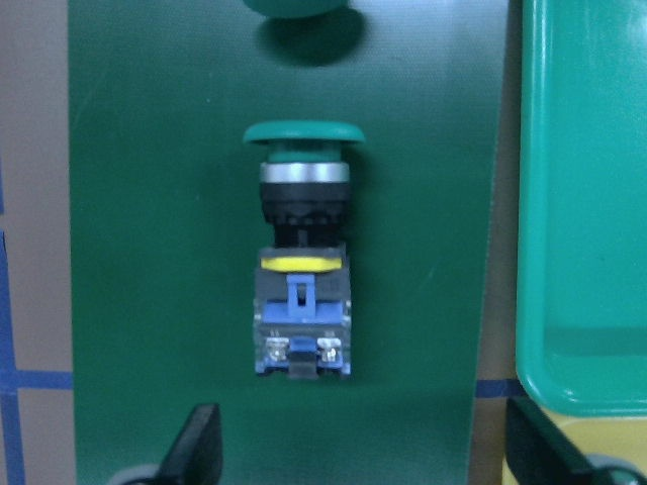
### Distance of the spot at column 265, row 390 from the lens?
It's roughly 0.174 meters from the lens.

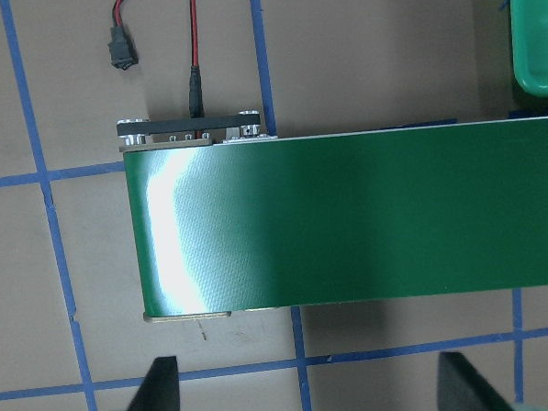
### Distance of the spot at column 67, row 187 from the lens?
It's roughly 0.437 meters from the lens.

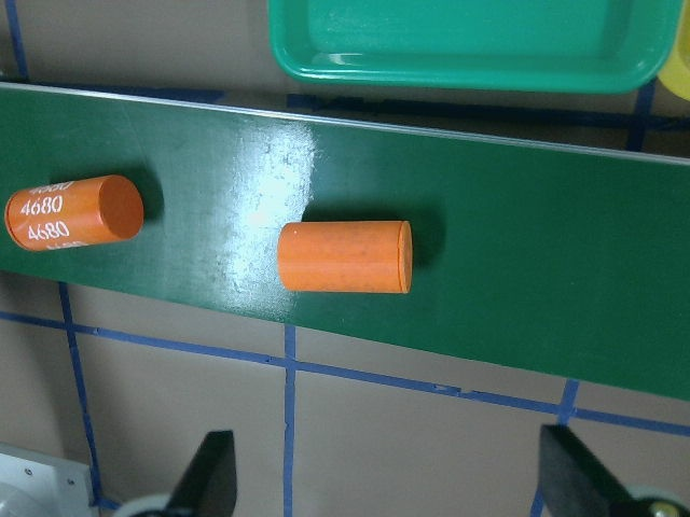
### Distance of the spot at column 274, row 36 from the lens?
It's roughly 0.342 meters from the lens.

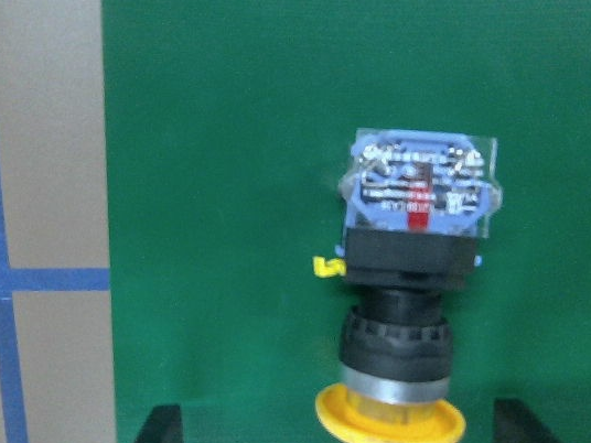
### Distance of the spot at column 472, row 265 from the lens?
It's roughly 0.128 meters from the lens.

